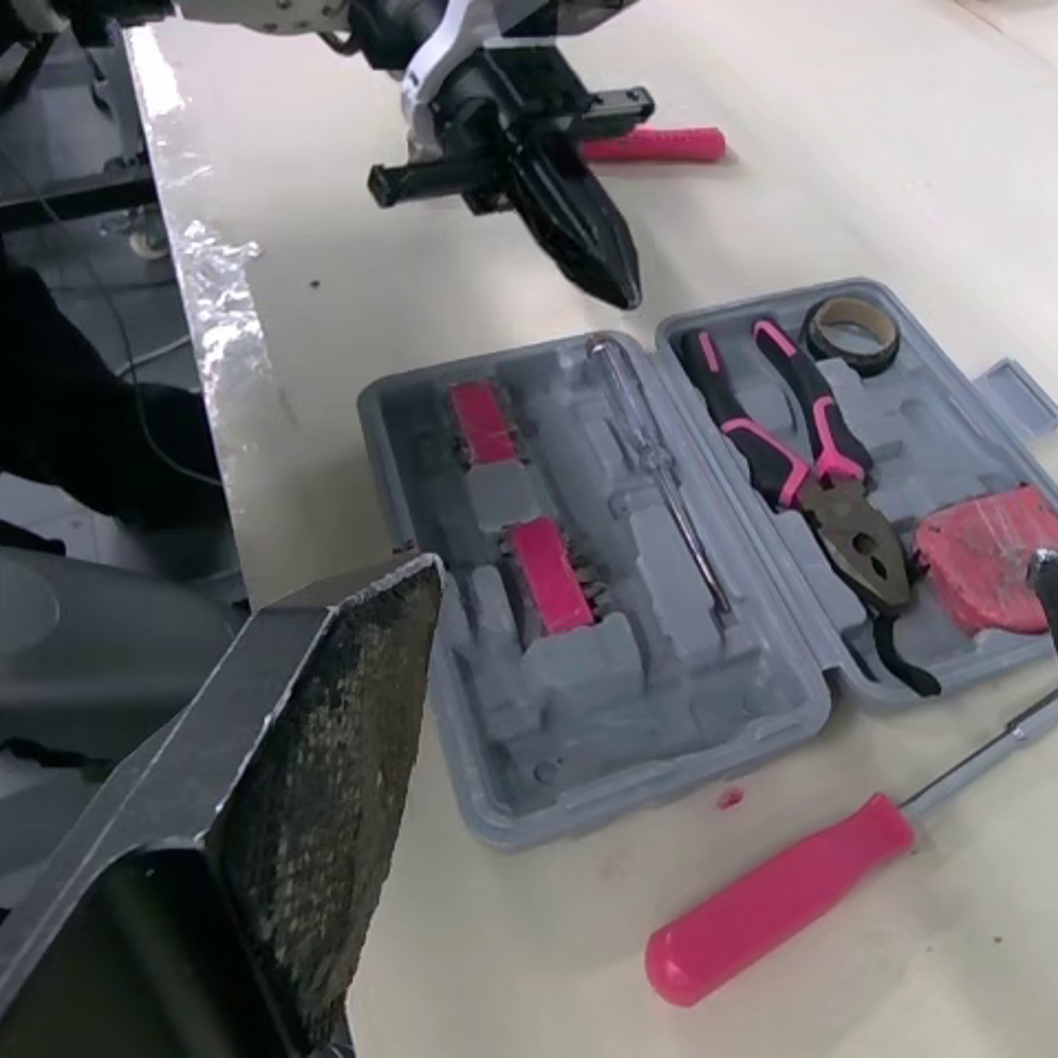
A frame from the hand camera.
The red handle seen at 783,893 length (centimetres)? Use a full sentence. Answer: The longest side of the red handle seen at 783,893 is approximately 8.9 centimetres.
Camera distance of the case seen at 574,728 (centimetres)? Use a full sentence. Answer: From where the picture was taken, the case seen at 574,728 is about 27.4 centimetres away.
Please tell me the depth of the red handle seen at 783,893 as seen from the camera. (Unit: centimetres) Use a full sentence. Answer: The distance between the lens and the red handle seen at 783,893 is 24.5 centimetres.
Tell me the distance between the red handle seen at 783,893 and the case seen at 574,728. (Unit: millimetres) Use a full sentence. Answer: The distance separating the red handle seen at 783,893 and the case seen at 574,728 is roughly 80 millimetres.
